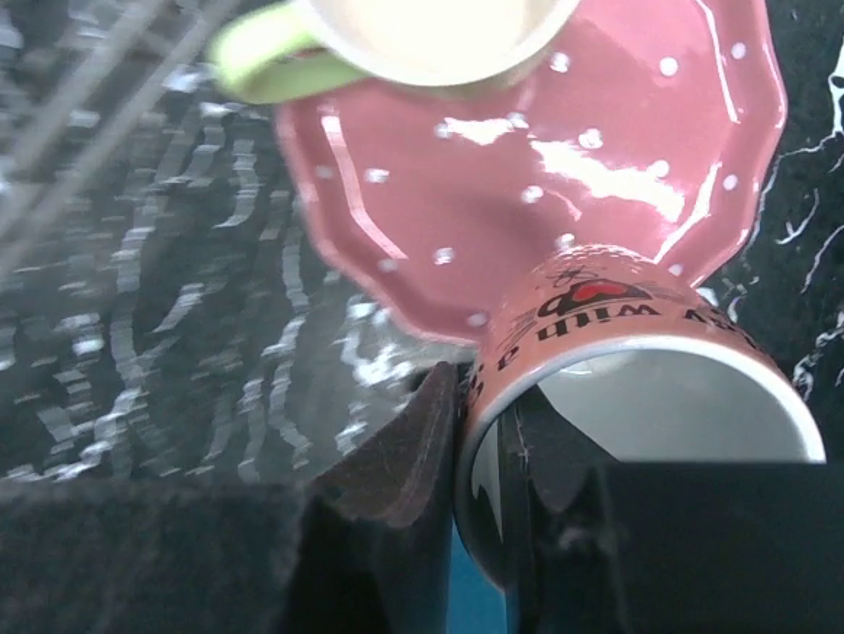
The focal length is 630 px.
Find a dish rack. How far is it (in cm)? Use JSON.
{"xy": [36, 31], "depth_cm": 26.2}
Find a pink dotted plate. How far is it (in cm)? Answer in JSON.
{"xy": [612, 154], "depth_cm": 26.1}
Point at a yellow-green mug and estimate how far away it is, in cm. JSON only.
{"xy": [353, 39], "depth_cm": 15.9}
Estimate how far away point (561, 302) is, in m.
0.126
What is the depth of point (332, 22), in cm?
15.8
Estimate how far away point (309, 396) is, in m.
0.296
